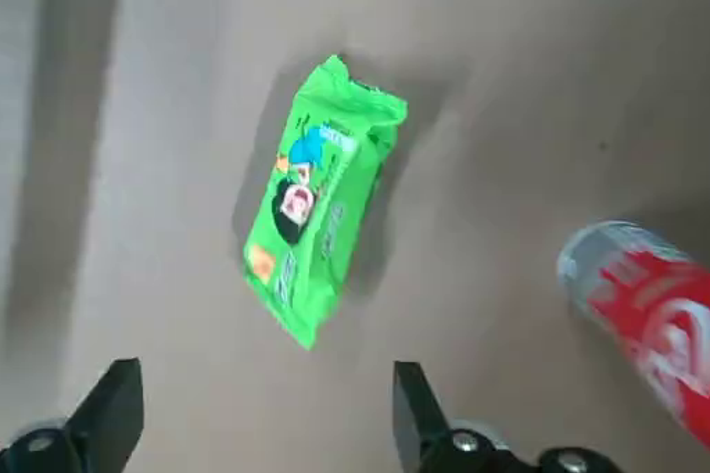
Q: Are the gripper and the green snack seen at <321, 199> aligned to within 20 millimetres? Answer in JSON.
A: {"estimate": false}
Q: Tool tip moves 30 millimetres along its heading. Still short of the green snack seen at <321, 199> afterwards? Answer in JSON.
A: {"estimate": true}
Q: sideways move needed to align with the red cola bottle seen at <659, 330>? Report lengths in mm. Answer in JSON. Use signs: + is left.
A: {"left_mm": -144}
Q: Would the red cola bottle seen at <659, 330> remain out ahead of the end effector after it moves 64 millimetres forward? Answer in JSON.
A: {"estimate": false}
